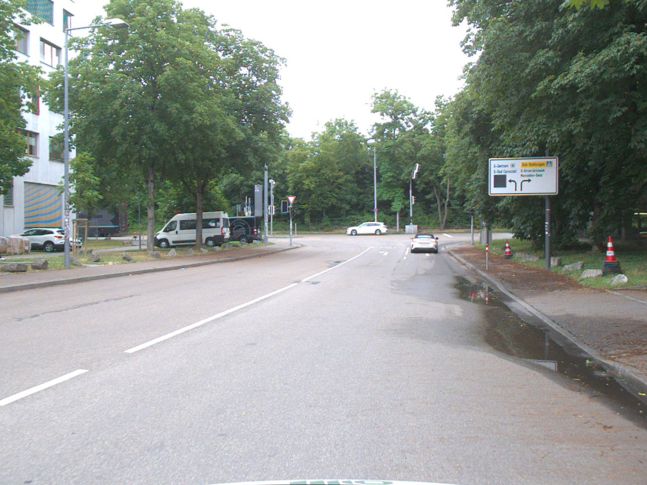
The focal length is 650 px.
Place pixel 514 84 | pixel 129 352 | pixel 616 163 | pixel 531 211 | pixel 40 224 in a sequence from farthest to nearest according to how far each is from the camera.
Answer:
pixel 40 224
pixel 531 211
pixel 616 163
pixel 514 84
pixel 129 352

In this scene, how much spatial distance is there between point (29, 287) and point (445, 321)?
1056 cm

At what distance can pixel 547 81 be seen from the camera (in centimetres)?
1753

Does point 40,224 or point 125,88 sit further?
point 40,224

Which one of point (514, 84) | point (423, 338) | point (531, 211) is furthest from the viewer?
point (531, 211)

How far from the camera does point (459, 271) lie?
1056 inches

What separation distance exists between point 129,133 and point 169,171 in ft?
15.8

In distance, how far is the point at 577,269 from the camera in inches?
866

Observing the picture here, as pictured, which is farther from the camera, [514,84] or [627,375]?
[514,84]

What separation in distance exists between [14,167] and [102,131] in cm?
896

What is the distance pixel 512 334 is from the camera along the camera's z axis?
98.8ft

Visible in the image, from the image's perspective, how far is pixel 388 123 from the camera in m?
80.0

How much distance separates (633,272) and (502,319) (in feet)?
57.3

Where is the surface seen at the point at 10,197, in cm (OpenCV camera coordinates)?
(-2313, -320, 4768)

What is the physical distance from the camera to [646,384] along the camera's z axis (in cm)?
705

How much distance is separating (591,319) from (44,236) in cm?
4136

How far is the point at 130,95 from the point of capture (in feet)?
98.7

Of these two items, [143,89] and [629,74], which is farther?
[143,89]

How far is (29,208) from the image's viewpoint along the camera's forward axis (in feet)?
165

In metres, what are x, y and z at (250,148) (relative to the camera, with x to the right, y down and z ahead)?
(-4.46, -5.41, 39.51)

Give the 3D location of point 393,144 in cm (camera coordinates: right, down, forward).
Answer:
(853, -1135, 7973)

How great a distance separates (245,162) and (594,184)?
2210 cm

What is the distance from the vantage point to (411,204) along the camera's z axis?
80.2 meters
